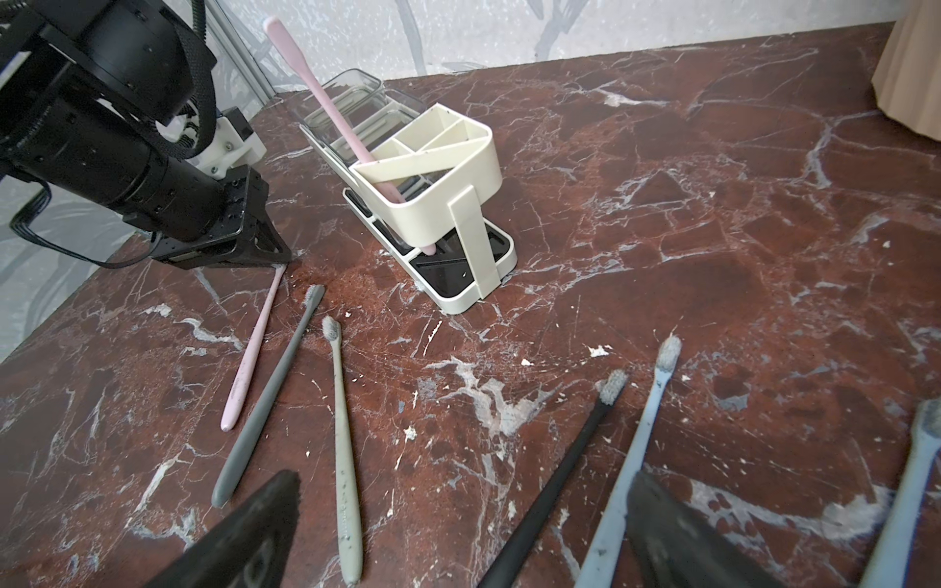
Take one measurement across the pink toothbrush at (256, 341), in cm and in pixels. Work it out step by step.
True span: about 16.5 cm
Opposite edges: (225, 430), (283, 265)
Apparent span = sqrt((283 - 225)^2 + (430 - 265)^2) = 175 px
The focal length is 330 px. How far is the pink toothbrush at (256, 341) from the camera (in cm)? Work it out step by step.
Distance from the camera = focal length * true span / apparent span = 330 * 16.5 / 175 = 31.1 cm
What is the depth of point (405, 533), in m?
0.204
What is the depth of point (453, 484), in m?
0.211
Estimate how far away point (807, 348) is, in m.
0.199
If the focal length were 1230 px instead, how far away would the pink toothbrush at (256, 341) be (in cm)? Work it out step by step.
Distance from the camera = focal length * true span / apparent span = 1230 * 16.5 / 175 = 116.0 cm
